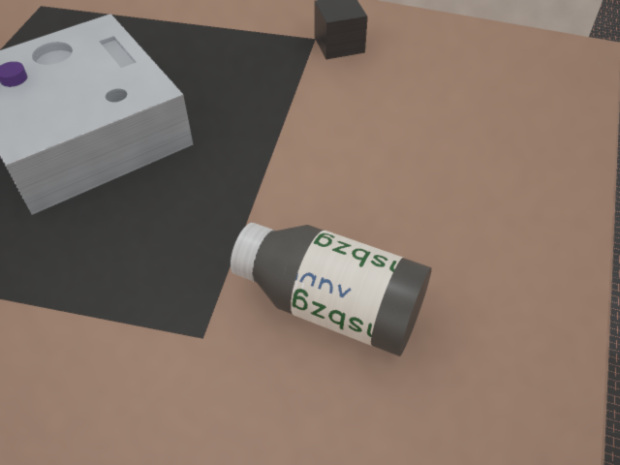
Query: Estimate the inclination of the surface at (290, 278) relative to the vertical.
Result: 42 degrees
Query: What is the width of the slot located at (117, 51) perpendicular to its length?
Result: 1 centimeter
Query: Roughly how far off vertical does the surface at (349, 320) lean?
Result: 17 degrees
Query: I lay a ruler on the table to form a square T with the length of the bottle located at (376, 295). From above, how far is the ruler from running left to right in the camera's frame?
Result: 65 degrees
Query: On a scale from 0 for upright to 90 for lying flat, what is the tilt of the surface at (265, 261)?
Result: 42 degrees
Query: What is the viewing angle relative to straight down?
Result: 40 degrees
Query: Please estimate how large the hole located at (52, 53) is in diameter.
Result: 3 centimeters
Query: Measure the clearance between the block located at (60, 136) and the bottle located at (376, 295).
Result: 11 centimeters
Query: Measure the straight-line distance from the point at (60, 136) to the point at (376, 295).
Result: 21 centimeters
